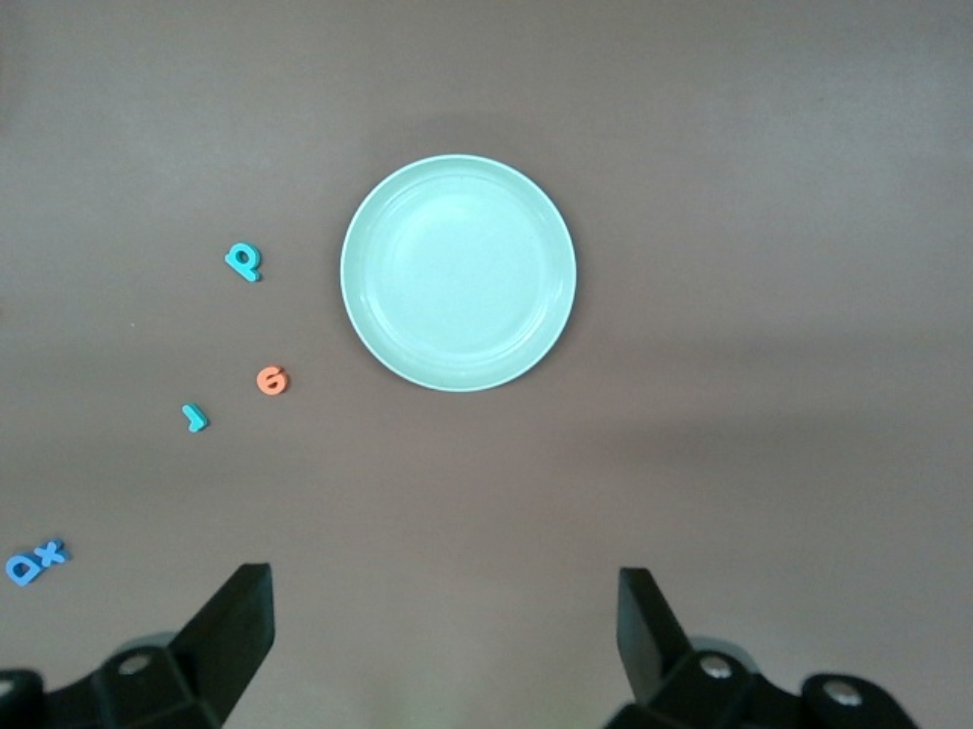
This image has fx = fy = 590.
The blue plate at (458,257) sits 38.1 centimetres from the gripper's fingertips.
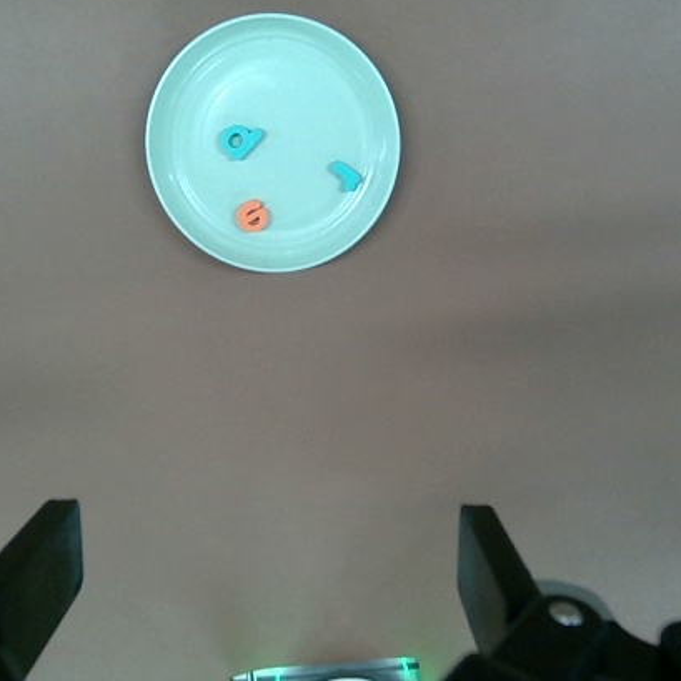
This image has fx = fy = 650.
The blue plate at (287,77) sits 41.0 centimetres from the gripper's fingertips.
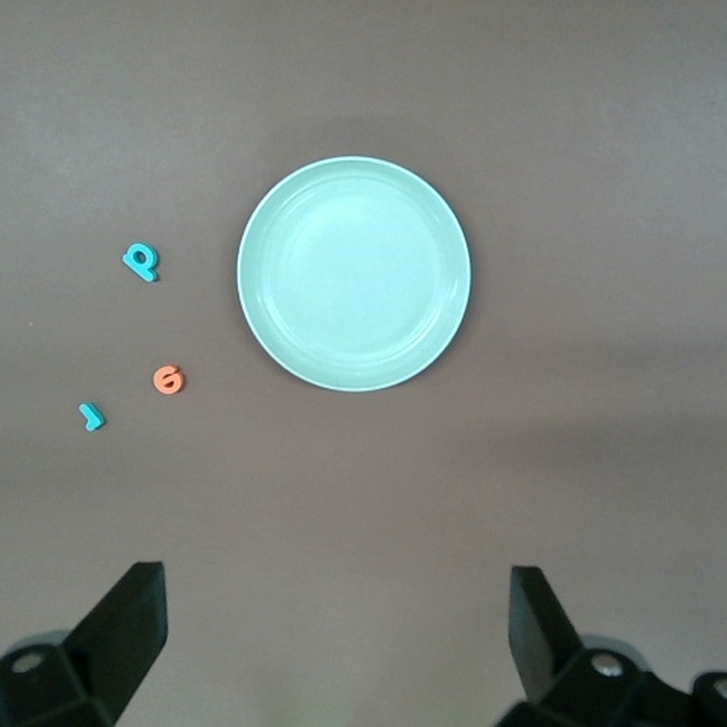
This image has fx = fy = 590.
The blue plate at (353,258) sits 38.3 centimetres from the gripper's fingertips.
